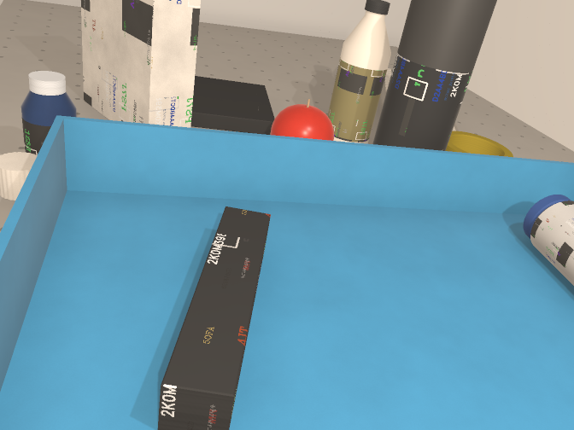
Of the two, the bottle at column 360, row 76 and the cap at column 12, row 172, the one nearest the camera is the cap.
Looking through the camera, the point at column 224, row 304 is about 344 mm away.
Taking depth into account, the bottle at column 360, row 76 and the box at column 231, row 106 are 187 mm apart.
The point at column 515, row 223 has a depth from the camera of 607 mm.
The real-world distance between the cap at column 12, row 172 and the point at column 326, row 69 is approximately 743 mm.
